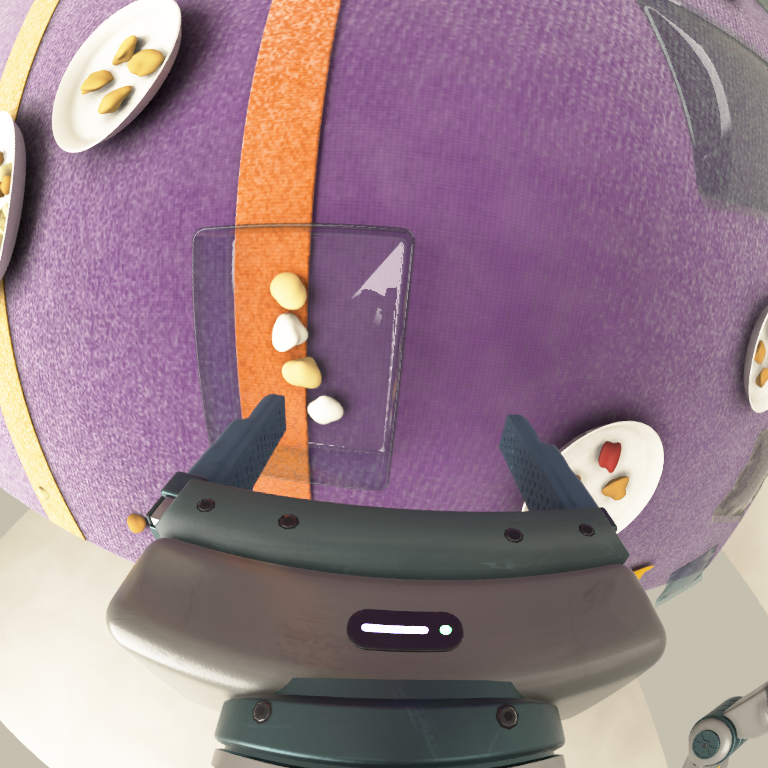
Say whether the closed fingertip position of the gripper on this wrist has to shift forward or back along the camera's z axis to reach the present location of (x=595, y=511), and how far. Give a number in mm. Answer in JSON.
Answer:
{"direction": "back", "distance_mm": 90}

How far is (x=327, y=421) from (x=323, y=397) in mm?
23

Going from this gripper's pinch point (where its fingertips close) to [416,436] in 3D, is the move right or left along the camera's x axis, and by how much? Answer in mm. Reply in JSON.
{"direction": "right", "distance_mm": 22}

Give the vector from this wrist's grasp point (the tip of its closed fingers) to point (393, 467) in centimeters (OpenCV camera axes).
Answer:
(0.3, 5.5, 12.6)

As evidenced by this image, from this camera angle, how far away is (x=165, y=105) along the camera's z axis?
0.555ft

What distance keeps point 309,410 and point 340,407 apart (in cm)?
2.5

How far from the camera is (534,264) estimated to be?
21.9cm

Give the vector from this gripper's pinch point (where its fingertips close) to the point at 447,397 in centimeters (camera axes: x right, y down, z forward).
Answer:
(4.5, -0.8, 9.9)

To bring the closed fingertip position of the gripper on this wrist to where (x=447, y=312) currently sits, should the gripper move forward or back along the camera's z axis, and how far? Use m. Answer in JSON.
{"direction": "forward", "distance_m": 0.074}

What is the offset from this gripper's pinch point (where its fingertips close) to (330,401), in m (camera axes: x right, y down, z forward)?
(-0.046, -0.006, 0.088)

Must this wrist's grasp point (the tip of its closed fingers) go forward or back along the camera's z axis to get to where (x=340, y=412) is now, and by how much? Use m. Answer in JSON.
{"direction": "forward", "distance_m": 0.094}

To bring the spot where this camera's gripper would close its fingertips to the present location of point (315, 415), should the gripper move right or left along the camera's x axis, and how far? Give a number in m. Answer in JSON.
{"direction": "left", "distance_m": 0.059}

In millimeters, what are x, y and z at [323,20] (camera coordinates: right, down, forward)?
(-47, -281, 142)

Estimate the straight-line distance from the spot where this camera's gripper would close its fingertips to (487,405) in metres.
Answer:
0.128

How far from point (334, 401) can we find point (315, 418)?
2.1 centimetres

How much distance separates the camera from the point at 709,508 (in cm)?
32.1

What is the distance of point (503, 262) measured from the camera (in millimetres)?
221

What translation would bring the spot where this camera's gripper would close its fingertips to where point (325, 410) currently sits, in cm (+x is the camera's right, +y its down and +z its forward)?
(-5.0, 0.1, 8.9)

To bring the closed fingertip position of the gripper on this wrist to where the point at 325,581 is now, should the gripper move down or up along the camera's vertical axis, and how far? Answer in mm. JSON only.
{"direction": "down", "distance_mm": 17}

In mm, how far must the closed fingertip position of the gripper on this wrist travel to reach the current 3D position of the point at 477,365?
116
